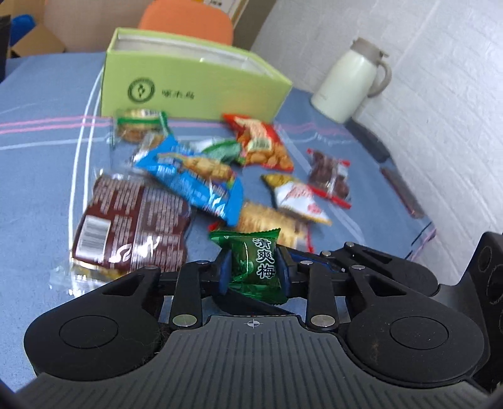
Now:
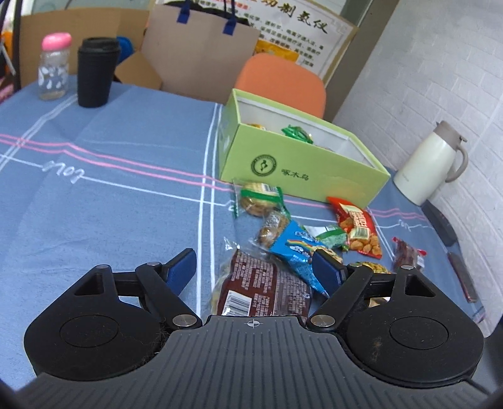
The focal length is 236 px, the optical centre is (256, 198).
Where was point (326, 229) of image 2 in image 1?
[213, 141]
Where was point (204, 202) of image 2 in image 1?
[82, 141]
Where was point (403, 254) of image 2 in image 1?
[320, 163]
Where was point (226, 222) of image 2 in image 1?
[103, 154]
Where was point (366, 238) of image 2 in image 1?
[268, 149]
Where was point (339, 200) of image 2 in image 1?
[236, 116]
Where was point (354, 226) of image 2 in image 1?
[252, 138]
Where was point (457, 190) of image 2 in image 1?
[383, 106]
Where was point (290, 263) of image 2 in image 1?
[159, 177]
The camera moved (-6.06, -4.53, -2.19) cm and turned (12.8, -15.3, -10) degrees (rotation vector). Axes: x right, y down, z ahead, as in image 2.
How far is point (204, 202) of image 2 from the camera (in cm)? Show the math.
In image 1: (82, 141)
Lens distortion: too large to triangulate
Estimated depth ≈ 28.1 cm
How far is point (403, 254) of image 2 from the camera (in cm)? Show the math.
In image 1: (320, 163)
Lens distortion: too large to triangulate
Estimated depth ≈ 32.3 cm
